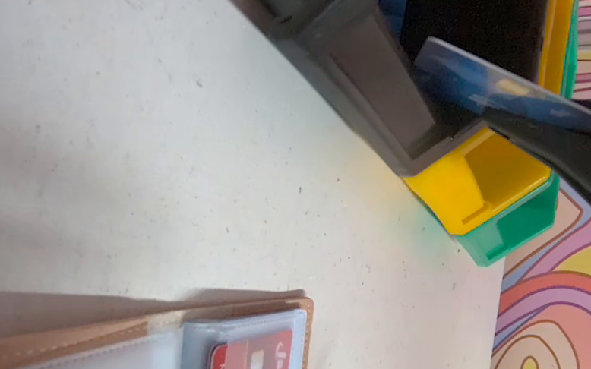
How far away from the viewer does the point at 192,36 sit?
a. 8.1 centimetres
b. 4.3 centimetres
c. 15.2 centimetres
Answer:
c. 15.2 centimetres
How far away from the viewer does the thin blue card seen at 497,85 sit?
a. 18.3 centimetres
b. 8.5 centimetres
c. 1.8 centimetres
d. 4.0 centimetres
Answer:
a. 18.3 centimetres
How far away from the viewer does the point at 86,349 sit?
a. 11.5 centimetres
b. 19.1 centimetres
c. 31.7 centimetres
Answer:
a. 11.5 centimetres
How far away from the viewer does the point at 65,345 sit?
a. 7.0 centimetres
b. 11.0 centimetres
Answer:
b. 11.0 centimetres
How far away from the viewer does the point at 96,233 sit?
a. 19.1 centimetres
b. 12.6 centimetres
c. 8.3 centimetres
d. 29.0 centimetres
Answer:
b. 12.6 centimetres
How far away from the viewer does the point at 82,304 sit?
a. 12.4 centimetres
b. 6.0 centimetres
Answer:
a. 12.4 centimetres
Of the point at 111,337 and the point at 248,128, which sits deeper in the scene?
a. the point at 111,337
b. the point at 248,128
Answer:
b. the point at 248,128
